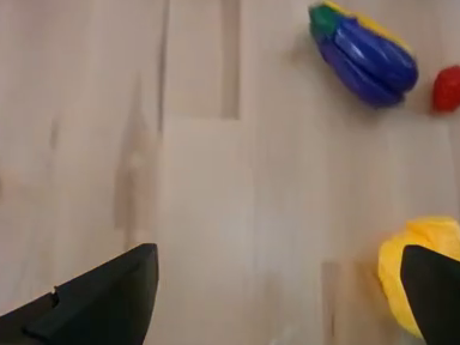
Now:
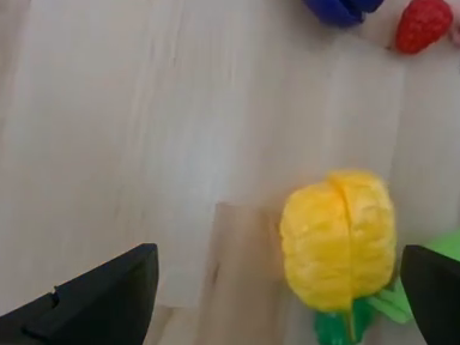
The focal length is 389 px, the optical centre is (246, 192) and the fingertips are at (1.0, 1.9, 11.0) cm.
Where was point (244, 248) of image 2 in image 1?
[351, 297]
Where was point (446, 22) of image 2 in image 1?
out of view
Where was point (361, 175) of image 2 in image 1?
[434, 218]
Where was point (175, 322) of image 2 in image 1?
out of view
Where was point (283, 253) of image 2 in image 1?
[385, 296]
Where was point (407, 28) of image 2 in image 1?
[441, 94]
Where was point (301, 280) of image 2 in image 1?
[407, 315]
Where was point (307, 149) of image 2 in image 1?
[383, 206]
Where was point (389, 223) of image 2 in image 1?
out of view
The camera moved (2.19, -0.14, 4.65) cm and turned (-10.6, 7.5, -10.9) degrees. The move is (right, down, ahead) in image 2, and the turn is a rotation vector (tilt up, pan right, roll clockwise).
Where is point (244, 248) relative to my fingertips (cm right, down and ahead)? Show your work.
Same point in image 1: (351, 297)
Lens distortion: small
Without the rotation = (351, 297) rotated by (10.6, -7.5, 10.9) degrees = (282, 234)
Disparity in x = 282 - 244 = 38 px
Pixels from centre = 282 - 246 = 36 px
Depth = (focal length * move right - pixels from centre * move ahead) / disparity = (389 * 2.19 - 36 * 4.65) / 38 = (851.91 - 167.4) / 38 = 684.51 / 38 = 18.0 cm
Right of the camera = (x - centre x) * depth / focal length = (244 - 246) * 18.0 / 389 = -0.1 cm
Down from the camera = (y - centre y) * depth / focal length = (248 - 192) * 18.0 / 389 = 2.6 cm
Offset = (right, down, depth) - fingertips = (-0.1, 2.6, 18.0) - (1.0, 1.9, 11.0) = (-1.1, 0.7, 7.0) cm
Is that point where the fingertips would close? no
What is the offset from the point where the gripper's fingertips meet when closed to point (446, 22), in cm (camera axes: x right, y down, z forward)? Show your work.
Same point in image 1: out of view, so can't triangulate
Depth ~ 18.9 cm
Right of the camera ~ 9.8 cm
Down from the camera ~ -8.4 cm
Offset = (right, down, depth) - fingertips = (9.8, -8.4, 18.9) - (1.0, 1.9, 11.0) = (8.8, -10.3, 7.9) cm
Is that point where the fingertips would close? no
